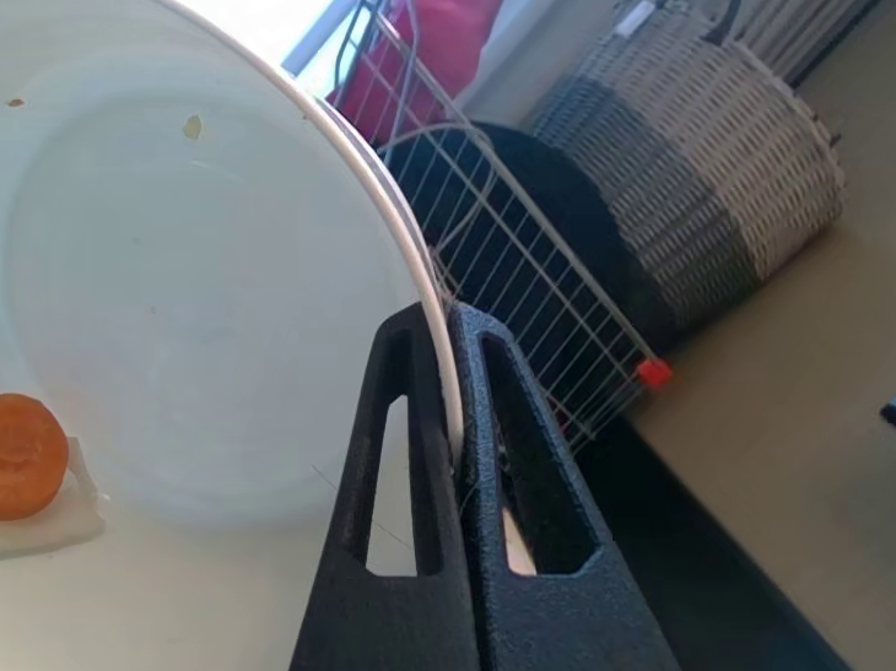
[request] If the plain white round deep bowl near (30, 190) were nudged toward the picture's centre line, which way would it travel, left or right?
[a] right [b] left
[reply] [a] right
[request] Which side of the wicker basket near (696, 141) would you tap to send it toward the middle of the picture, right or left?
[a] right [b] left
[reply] [a] right
